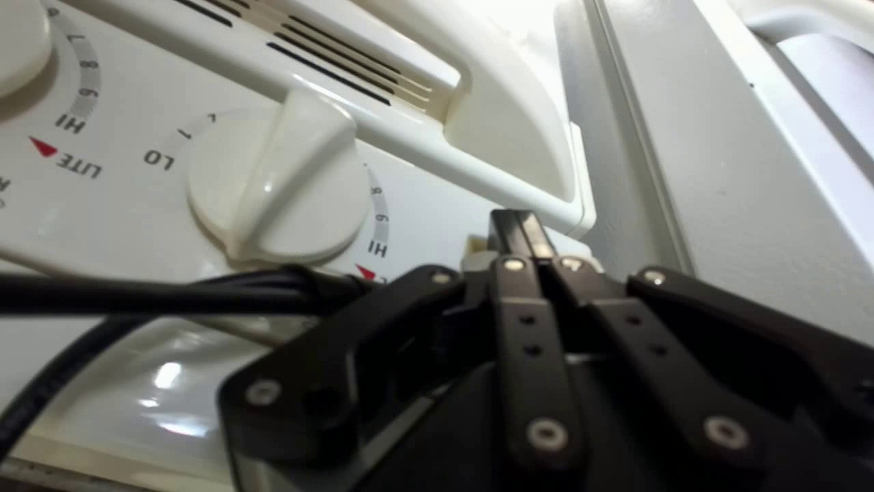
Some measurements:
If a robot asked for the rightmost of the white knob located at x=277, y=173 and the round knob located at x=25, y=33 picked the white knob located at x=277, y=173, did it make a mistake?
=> no
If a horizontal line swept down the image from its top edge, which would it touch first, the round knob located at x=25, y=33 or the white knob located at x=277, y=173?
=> the round knob
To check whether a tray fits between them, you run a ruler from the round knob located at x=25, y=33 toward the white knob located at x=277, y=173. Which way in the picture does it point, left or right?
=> right
